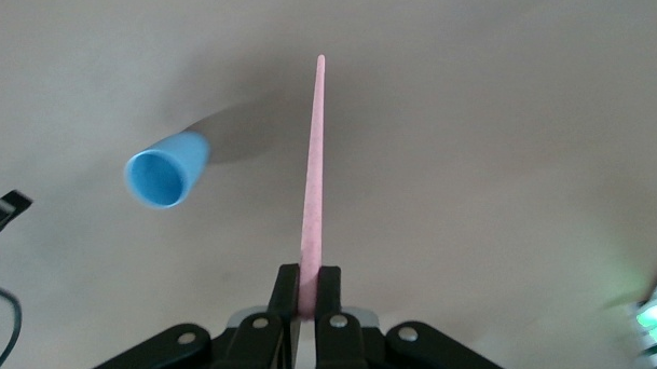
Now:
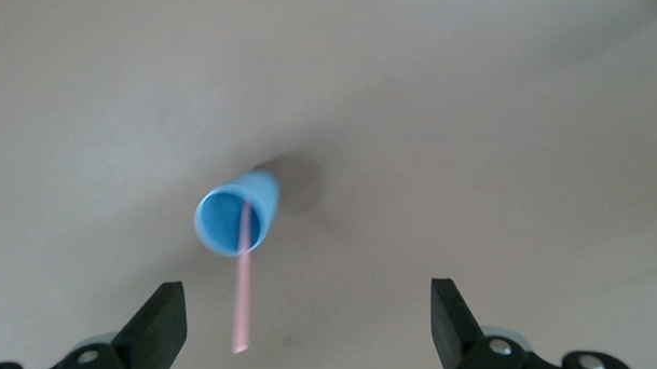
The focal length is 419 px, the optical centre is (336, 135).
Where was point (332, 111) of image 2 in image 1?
[256, 76]
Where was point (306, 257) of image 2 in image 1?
[238, 207]
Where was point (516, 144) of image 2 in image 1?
[423, 110]
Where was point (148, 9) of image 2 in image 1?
out of view
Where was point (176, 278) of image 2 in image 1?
[121, 224]
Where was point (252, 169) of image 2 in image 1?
[184, 130]
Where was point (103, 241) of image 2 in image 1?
[51, 190]
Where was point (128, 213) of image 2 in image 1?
[73, 165]
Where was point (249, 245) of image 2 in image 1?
[173, 200]
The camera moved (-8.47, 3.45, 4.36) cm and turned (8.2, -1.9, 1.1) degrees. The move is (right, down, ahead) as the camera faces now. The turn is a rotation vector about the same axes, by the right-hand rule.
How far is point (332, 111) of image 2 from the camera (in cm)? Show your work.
Match in image 1: (256, 76)
Lens distortion: small
With the camera's turn undone = (256, 76) rotated by (-8.2, 1.9, -1.1) degrees = (270, 138)
Disparity in x = 270 - 332 = -62 px
Pixels from centre = 270 - 336 = -66 px
Depth = (focal length · move right - pixels from centre · move ahead) / disparity = (419 · (-8.47) - (-66) · 4.36) / (-62) = (-3548.93 - (-287.76)) / (-62) = -3261.17 / (-62) = 52.6 cm
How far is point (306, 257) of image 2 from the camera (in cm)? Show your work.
Match in image 1: (238, 207)
Lens distortion: small
With the camera's turn undone = (238, 207) rotated by (-8.2, 1.9, -1.1) degrees = (251, 272)
Disparity in x = 251 - 306 = -55 px
Pixels from centre = 251 - 336 = -85 px
Depth = (focal length · move right - pixels from centre · move ahead) / disparity = (419 · (-8.47) - (-85) · 4.36) / (-55) = (-3548.93 - (-370.6)) / (-55) = -3178.33 / (-55) = 57.8 cm
